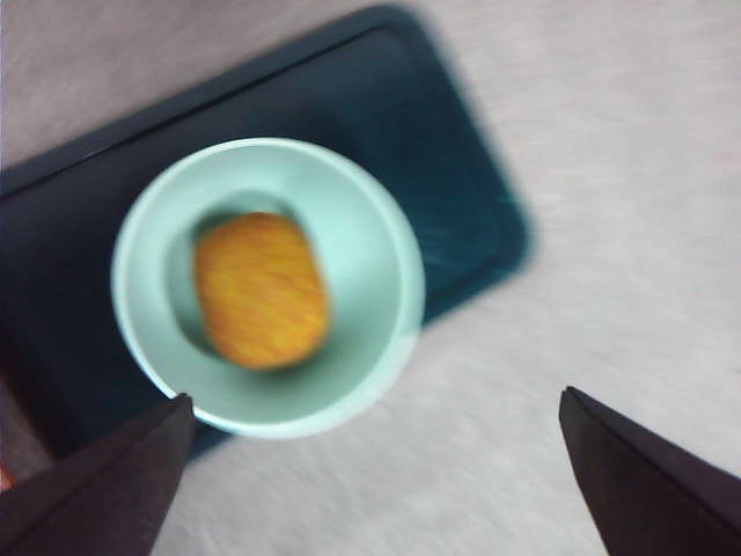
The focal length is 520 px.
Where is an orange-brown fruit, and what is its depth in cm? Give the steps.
Location: (261, 290)
Opposite edges: (243, 213), (278, 367)
Span in the image = √((278 - 243)² + (367 - 213)²) = 158 px
True span ≈ 7.1 cm
Depth = focal length · true span / span in the image = 520 · 7.1 / 158 = 23.4 cm
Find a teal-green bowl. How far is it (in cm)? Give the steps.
Location: (382, 232)
Opposite edges: (111, 288), (424, 288)
Span in the image = 424 - 111 = 313 px
True span ≈ 15.1 cm
Depth = focal length · true span / span in the image = 520 · 15.1 / 313 = 25.1 cm
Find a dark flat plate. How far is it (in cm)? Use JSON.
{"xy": [440, 139], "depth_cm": 28.9}
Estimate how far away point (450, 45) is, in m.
0.294
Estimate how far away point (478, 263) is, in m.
0.290
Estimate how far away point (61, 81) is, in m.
0.260
